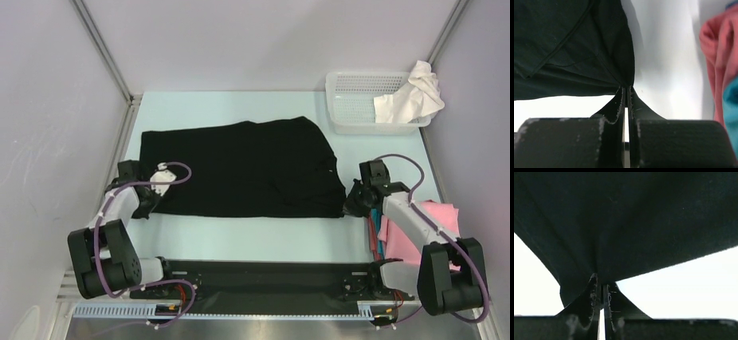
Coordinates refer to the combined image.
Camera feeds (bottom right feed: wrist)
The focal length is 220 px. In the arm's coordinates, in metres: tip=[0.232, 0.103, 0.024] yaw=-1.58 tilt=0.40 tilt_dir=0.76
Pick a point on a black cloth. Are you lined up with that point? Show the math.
Black cloth: pixel (609, 196)
Spot straight below the gripper: (608, 268)
Offset right in the image ~ -0.001 m
Offset up in the image ~ 0.051 m
Image right, in the arm's axes = (cos(yaw), sin(yaw)) = (cos(-1.58), sin(-1.58)) = (-0.009, -1.000)
Image up, in the arm's axes = (-sin(yaw), cos(yaw)) = (1.000, -0.009)
Move = offset right * image right + offset up * image up = -0.001 * (-0.009, -1.000) + 0.051 * (1.000, -0.009) = (0.051, 0.001) m
Goal = tip + move = (0.232, 0.103) + (0.051, 0.001) = (0.283, 0.104) m
Distance to move = sqrt(0.051**2 + 0.001**2) = 0.051 m
Lined up (within 0.02 m)? 0.051 >= 0.02, so no
